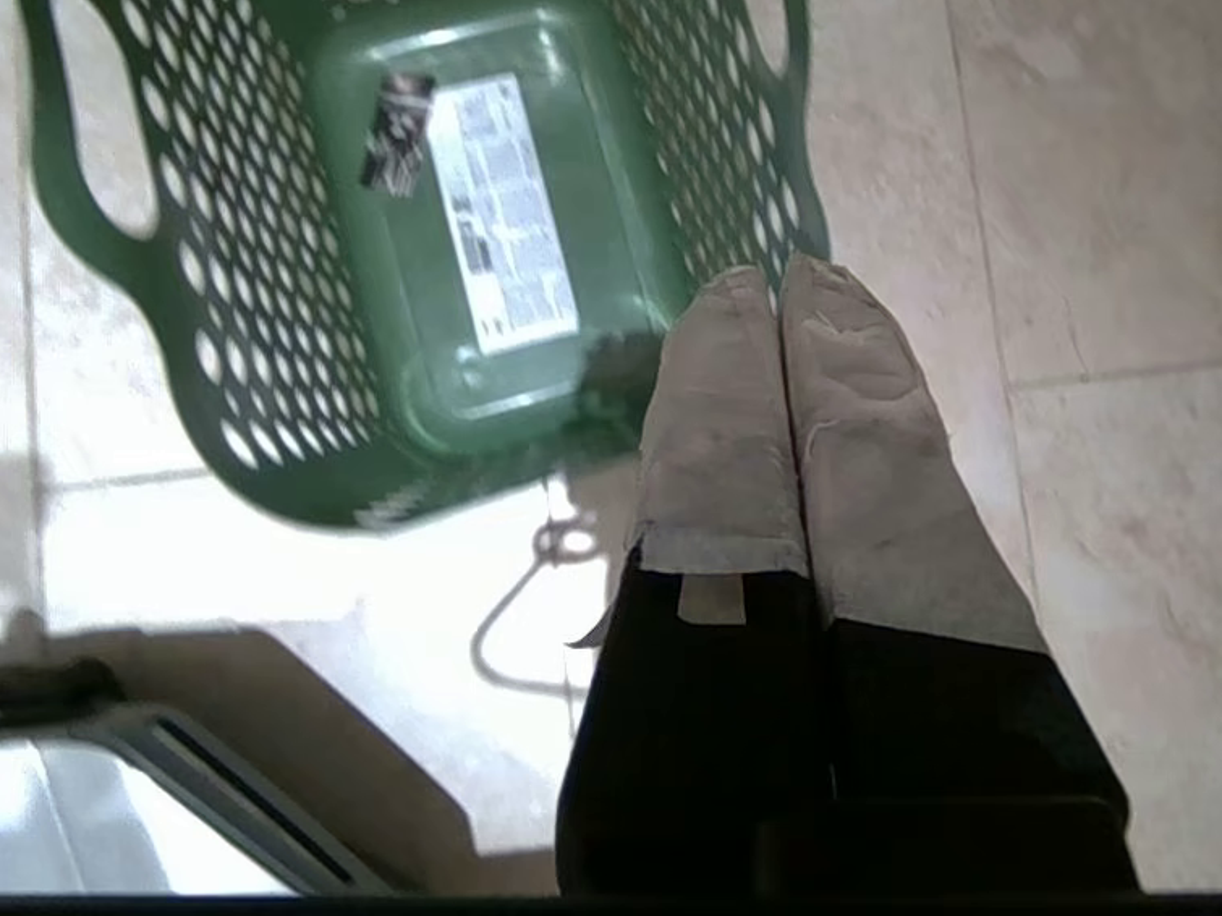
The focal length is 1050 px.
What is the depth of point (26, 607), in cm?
68.1
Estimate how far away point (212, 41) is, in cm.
55.6
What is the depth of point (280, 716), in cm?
68.4
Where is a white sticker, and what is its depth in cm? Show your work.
Position in the image: (479, 136)
Endpoints: (465, 82), (531, 343)
Span in pixels = √((531 - 465)² + (343 - 82)²) = 269 px
True span ≈ 19.5 cm
Depth = focal length × true span / span in pixels = 1050 × 19.5 / 269 = 76.1 cm
